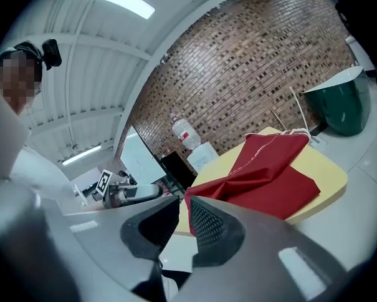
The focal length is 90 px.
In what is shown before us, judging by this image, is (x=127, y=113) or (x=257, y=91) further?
(x=127, y=113)

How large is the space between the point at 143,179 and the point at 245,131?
1.916 meters

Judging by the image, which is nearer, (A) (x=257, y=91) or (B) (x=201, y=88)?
(A) (x=257, y=91)

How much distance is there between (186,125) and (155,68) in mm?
1290

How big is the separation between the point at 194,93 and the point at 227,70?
0.576 meters

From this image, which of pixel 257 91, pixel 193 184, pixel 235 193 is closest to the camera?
pixel 235 193

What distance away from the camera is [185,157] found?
1788 millimetres

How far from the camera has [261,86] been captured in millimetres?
885

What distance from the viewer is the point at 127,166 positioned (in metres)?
1.823

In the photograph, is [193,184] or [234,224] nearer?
[234,224]

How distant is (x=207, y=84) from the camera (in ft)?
3.782

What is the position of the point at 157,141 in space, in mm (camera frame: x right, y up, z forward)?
(-663, 206, 1938)

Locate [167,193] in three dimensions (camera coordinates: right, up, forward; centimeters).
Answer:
(-42.3, -85.1, 178.3)

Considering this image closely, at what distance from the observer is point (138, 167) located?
1571 millimetres

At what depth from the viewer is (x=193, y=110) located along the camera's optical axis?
4.541 ft

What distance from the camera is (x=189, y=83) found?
123.9cm

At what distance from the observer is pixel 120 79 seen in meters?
1.427

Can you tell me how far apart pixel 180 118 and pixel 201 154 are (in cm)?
74.5

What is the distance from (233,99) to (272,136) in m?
0.953

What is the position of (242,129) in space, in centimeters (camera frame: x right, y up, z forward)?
(74.9, 30.6, 120.0)

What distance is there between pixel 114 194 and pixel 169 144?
1.677m

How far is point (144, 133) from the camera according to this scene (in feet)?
6.657

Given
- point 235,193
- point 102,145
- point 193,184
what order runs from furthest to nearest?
1. point 102,145
2. point 193,184
3. point 235,193
